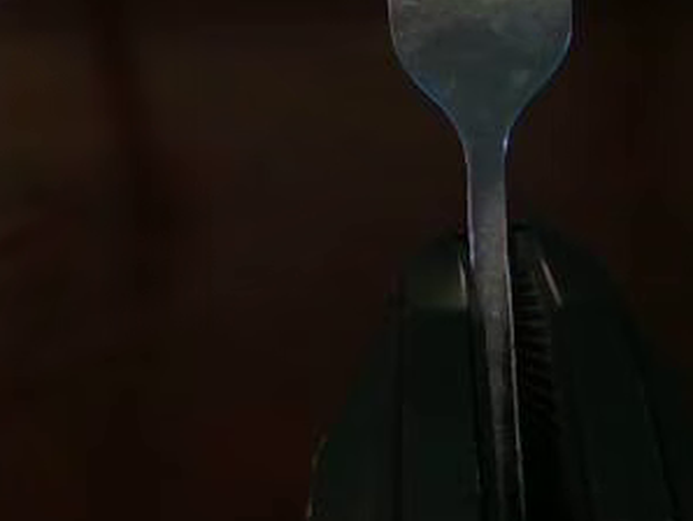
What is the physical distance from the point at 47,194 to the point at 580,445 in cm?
40.6

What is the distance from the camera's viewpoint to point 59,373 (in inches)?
13.74

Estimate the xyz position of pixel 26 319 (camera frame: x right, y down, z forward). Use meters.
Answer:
(-0.122, 0.022, 0.375)

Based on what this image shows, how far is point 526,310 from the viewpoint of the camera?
9.4 centimetres

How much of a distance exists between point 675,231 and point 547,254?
11.63 inches

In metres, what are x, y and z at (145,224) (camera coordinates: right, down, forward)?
(-0.087, -0.016, 0.419)

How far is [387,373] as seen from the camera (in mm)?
85

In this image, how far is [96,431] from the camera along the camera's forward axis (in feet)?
1.067

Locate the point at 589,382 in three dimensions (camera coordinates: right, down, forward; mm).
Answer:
(20, 10, 81)

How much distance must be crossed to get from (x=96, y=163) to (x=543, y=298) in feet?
1.320

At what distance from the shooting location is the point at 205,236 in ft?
1.336

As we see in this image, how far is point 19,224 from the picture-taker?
0.430 meters

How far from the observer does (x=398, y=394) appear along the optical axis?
0.270 ft

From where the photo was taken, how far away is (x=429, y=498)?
0.073 metres

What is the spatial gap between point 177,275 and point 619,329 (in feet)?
1.031

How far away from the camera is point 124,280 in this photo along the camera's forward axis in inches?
15.29
